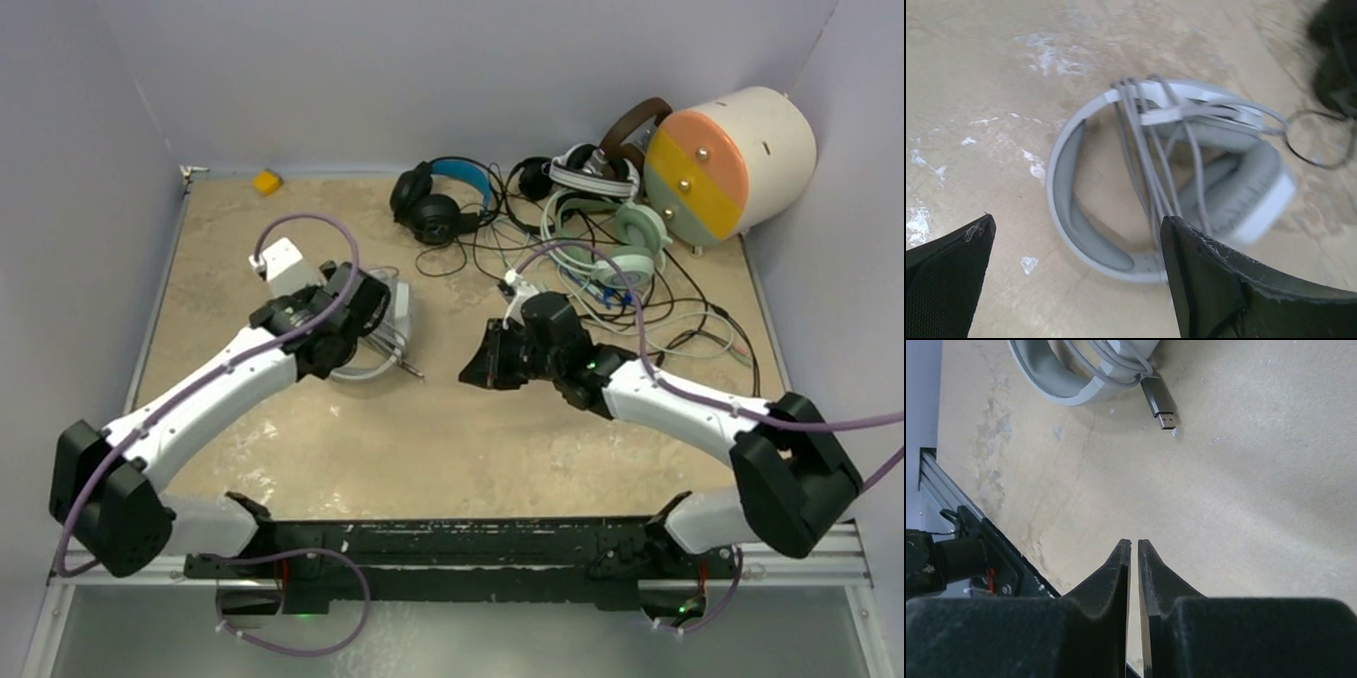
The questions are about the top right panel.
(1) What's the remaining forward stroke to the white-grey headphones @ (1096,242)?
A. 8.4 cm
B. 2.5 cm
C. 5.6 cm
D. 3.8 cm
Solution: C
